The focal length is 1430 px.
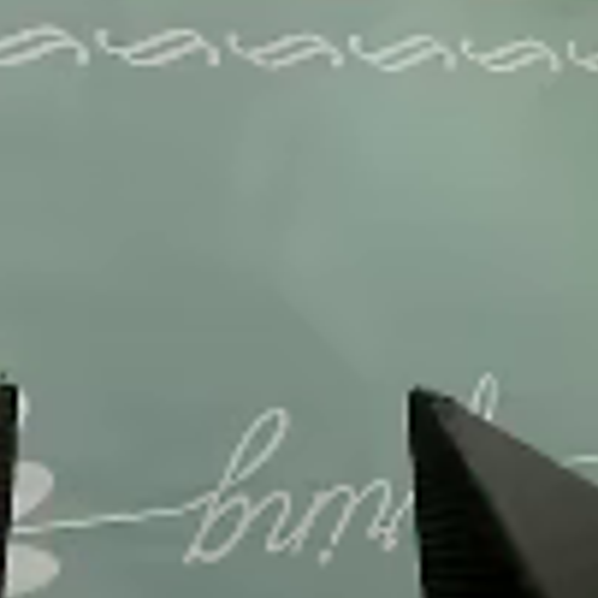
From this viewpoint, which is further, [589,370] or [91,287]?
[589,370]

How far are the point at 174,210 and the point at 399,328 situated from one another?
0.071 metres

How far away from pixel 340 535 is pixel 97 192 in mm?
110

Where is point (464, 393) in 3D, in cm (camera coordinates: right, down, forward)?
(4.5, 2.5, 38.8)

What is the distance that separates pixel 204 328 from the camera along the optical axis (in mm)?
353

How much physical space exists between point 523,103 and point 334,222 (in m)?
0.068

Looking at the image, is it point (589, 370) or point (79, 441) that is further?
point (589, 370)

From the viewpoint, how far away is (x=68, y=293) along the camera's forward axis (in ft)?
1.102

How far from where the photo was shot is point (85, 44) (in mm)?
335

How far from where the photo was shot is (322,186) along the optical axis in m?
0.366

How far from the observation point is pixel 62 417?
1.105 feet

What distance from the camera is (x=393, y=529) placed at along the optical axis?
14.95 inches

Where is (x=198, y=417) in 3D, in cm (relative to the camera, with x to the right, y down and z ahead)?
(-2.5, 2.9, 35.3)

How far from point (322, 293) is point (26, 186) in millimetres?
83

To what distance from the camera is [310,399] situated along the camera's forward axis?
0.367m

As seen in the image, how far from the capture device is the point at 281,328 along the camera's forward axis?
1.189 feet

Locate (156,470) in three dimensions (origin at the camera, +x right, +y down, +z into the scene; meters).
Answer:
(-0.035, 0.042, 0.349)

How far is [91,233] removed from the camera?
338 millimetres

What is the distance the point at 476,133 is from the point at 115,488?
0.447 feet

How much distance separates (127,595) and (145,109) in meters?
0.118
